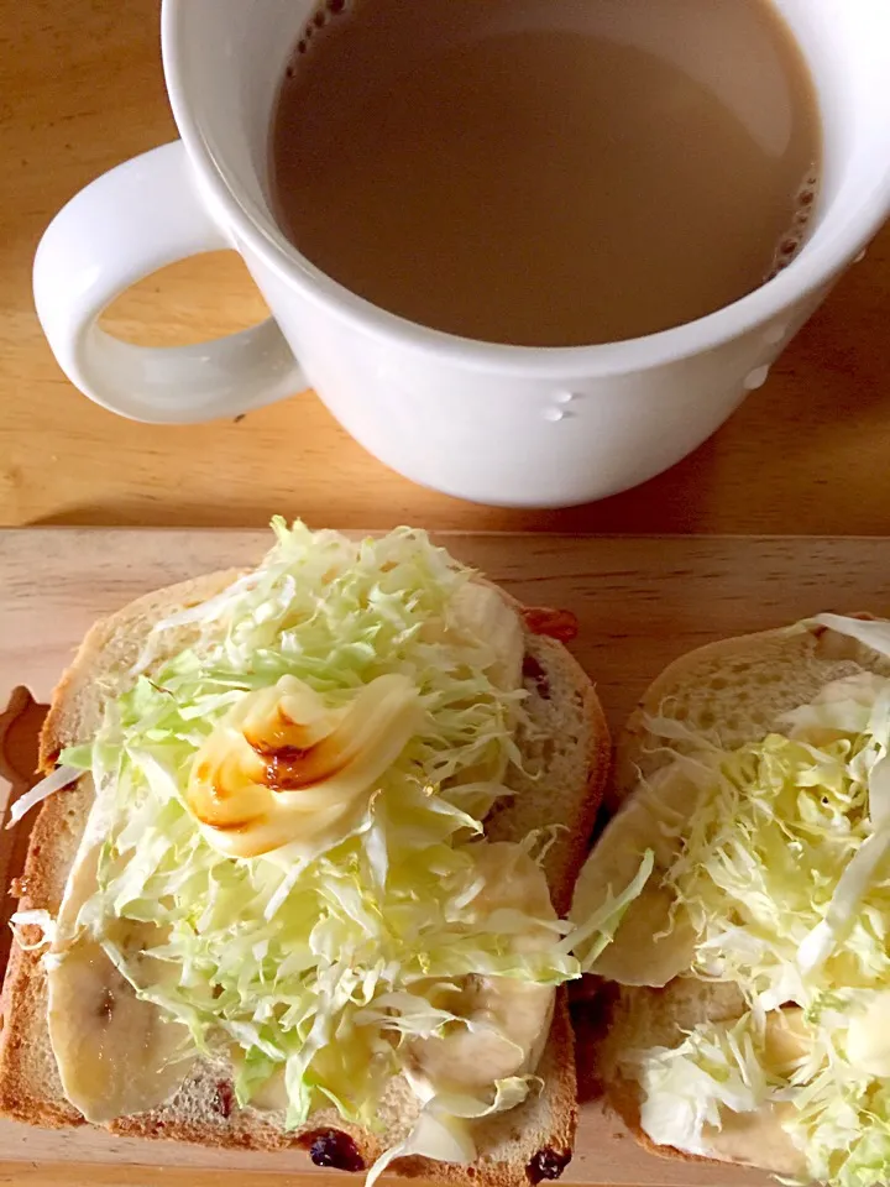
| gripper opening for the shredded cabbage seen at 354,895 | 10.1 cm. |
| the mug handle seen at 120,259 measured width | 3.1 cm. |
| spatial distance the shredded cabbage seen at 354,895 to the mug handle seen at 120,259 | 10.6 cm. |
